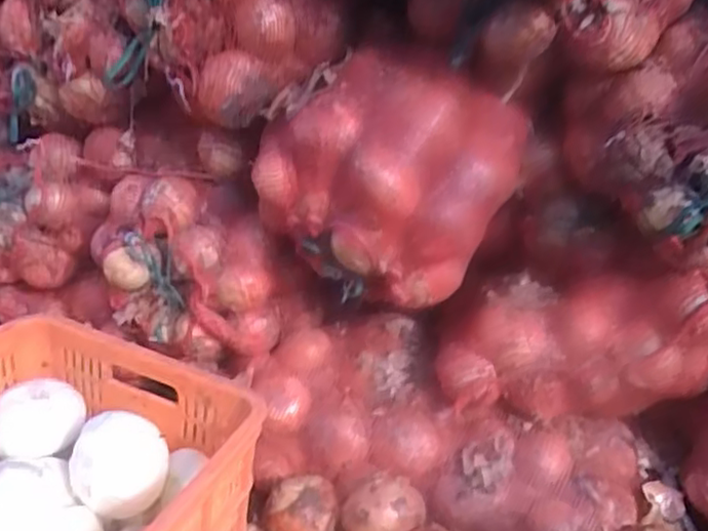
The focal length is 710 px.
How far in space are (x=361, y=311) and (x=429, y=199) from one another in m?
0.326

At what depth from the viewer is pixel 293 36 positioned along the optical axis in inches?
40.23

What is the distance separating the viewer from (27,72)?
99.1 centimetres

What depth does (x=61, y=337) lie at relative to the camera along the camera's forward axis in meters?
0.878

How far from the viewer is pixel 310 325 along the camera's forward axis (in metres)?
1.083

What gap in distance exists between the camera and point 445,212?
0.907 m

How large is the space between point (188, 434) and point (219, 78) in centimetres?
46.0

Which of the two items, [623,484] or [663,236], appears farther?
[623,484]

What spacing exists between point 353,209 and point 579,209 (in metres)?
0.316

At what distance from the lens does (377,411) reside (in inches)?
39.93

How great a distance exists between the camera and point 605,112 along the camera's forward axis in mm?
893

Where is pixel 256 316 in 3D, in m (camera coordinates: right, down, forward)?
(-0.142, 0.074, 1.029)

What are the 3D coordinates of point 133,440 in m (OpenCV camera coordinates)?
(-0.240, 0.191, 0.774)

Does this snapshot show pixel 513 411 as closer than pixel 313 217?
No

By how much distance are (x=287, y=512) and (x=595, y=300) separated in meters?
0.501

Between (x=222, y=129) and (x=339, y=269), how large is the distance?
25.9 centimetres

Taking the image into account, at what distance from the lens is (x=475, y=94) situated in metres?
0.925

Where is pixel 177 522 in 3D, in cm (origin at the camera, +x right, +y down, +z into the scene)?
(-16.2, 23.6, 65.0)

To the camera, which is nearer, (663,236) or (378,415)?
(663,236)

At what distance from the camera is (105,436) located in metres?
0.775

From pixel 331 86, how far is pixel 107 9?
14.41 inches
